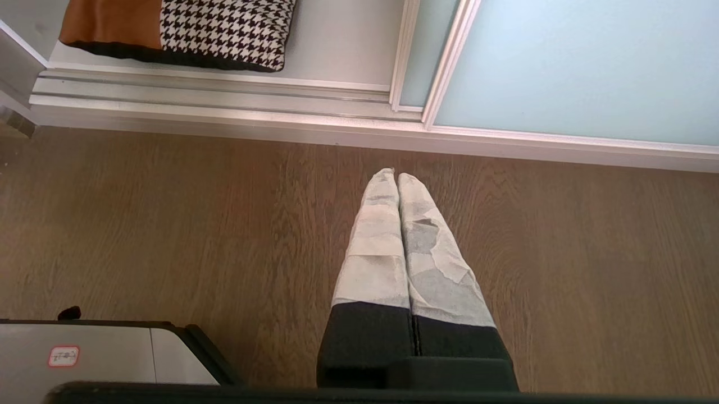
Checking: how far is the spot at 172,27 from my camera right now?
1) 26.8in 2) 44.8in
1)
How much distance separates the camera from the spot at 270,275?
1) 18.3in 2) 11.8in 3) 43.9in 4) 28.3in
4)
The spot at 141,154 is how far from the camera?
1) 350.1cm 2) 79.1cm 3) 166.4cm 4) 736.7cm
2)
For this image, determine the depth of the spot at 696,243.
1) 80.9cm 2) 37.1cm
1)
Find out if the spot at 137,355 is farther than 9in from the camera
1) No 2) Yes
2)
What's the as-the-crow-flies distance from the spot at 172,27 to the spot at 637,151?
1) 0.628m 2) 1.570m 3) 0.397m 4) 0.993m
4)
